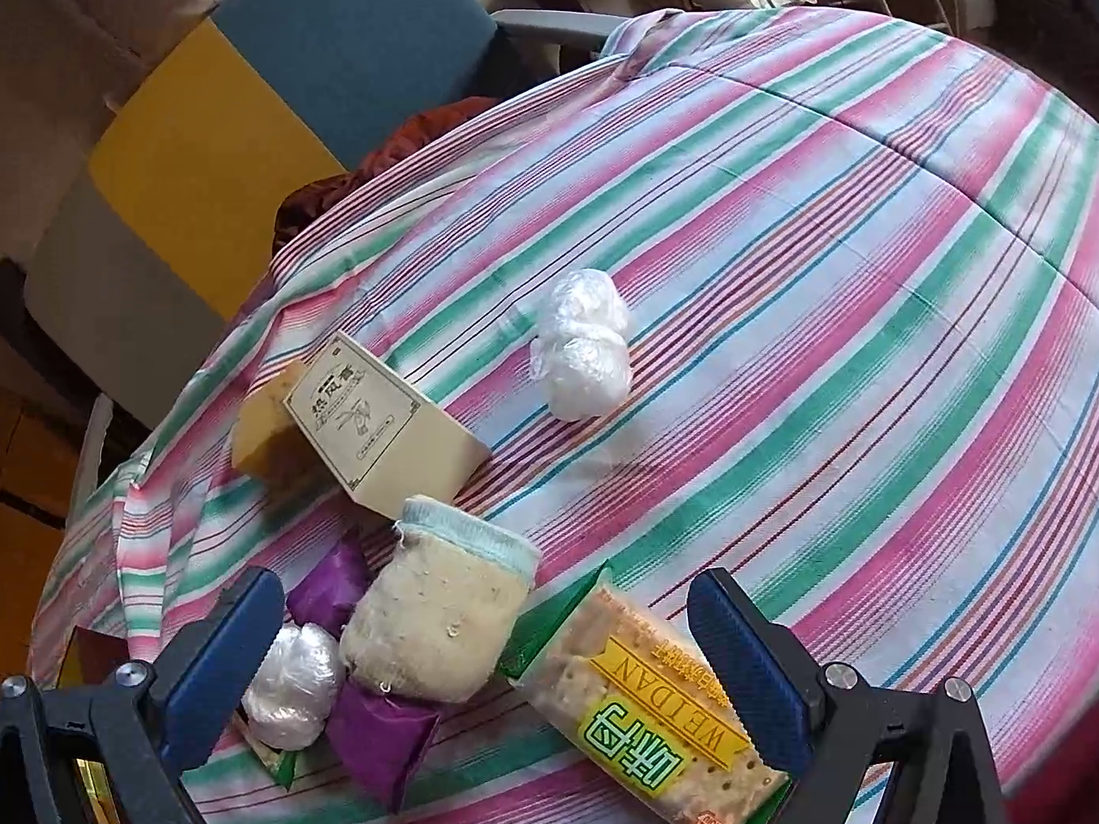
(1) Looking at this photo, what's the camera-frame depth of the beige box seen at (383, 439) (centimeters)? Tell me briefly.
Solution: 19.2 cm from the camera.
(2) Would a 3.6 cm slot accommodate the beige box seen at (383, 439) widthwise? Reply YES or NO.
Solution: NO
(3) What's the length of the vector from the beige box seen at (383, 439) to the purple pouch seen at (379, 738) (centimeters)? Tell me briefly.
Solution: 11.8 cm or so.
